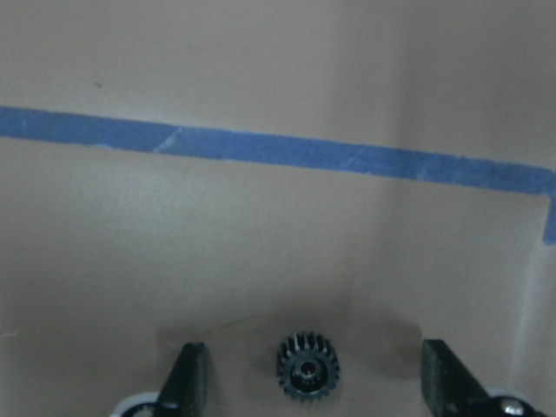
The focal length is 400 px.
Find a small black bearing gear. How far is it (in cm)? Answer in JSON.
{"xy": [307, 364], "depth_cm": 14.4}
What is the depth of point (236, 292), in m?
0.144
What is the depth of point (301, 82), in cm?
13.6
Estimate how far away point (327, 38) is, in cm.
13.4
